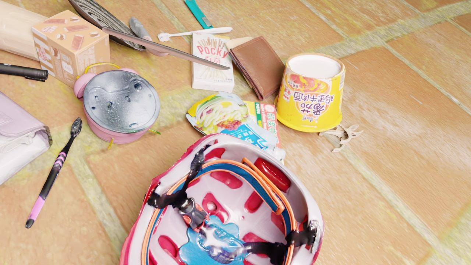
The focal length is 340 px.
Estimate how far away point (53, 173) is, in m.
0.49
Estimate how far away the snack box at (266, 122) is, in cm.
62.4
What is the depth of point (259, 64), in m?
0.70
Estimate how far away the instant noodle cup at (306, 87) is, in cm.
65.5
